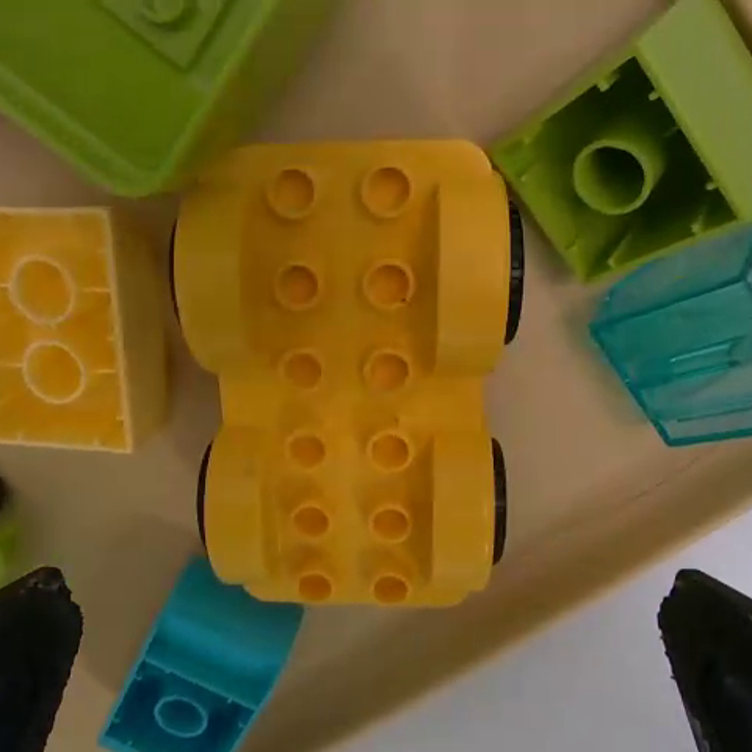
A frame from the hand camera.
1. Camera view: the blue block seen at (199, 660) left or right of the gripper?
left
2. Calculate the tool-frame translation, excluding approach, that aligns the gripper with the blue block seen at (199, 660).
left: 3.9 cm / down: 5.0 cm
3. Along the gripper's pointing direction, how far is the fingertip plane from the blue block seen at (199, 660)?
3.0 cm
